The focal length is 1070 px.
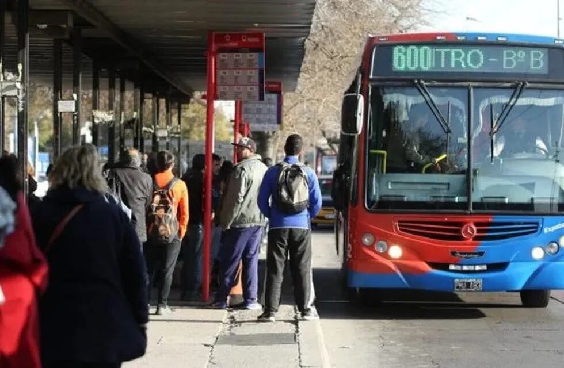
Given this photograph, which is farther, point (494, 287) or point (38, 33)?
point (38, 33)

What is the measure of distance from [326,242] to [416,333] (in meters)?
16.5

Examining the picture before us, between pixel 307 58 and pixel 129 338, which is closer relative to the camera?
pixel 129 338

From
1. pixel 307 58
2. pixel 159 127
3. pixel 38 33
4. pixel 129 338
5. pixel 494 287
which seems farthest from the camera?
pixel 307 58

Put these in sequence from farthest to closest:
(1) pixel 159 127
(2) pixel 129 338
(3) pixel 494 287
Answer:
(1) pixel 159 127 → (3) pixel 494 287 → (2) pixel 129 338

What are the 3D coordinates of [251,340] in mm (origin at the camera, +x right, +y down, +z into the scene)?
(-285, 1448, 9938)

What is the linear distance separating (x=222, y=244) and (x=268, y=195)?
4.84 ft

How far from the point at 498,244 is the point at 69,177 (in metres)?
7.50

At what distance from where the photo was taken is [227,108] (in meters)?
44.4

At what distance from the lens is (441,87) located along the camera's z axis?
40.0 ft

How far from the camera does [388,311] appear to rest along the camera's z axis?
43.7 ft

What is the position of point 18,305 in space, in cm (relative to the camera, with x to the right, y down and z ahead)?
(-108, 50, 439)

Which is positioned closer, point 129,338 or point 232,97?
point 129,338

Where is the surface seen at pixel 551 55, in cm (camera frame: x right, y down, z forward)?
(309, -147, 1228)

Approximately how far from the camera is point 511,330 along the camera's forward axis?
37.9ft

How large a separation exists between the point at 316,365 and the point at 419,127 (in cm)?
430

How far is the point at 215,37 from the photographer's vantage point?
1349 cm

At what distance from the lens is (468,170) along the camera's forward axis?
12.0 meters

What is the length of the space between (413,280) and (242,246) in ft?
6.36

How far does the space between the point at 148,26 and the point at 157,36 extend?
131 centimetres

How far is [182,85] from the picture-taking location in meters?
26.1

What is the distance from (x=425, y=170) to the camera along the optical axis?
39.7 ft

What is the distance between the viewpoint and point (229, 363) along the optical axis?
875 cm
